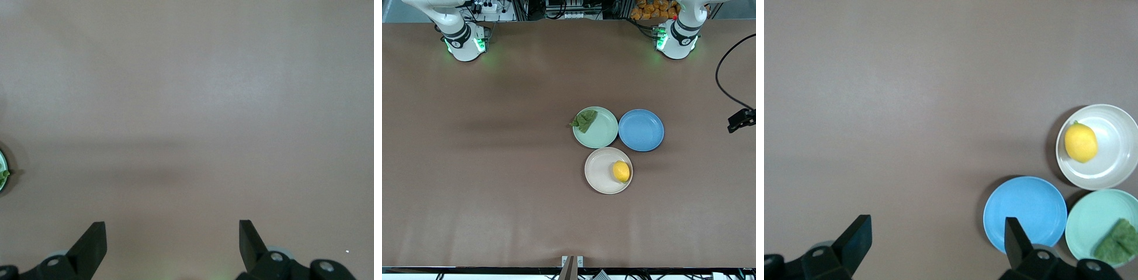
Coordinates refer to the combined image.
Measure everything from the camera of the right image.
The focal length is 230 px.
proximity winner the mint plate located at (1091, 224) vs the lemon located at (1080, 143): The lemon.
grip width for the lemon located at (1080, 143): 3 inches.
